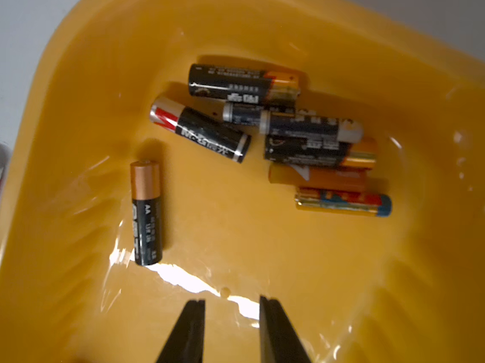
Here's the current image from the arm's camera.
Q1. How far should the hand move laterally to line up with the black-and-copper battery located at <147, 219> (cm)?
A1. 4.0 centimetres left

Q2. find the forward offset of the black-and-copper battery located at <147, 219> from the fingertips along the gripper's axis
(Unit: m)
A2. 0.048 metres

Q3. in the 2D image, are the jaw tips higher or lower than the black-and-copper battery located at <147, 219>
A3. lower

